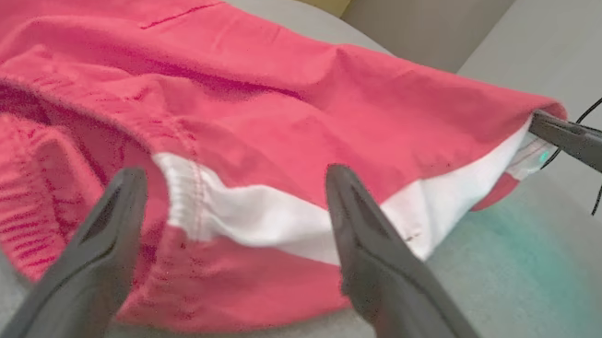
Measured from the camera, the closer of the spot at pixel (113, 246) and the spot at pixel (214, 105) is the spot at pixel (113, 246).
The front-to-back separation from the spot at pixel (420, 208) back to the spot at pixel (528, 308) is 7.1 cm.
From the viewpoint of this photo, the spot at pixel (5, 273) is 11.7 cm away.
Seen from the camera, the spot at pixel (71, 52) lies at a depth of 20.2 cm.
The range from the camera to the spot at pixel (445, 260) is 26.9 cm.
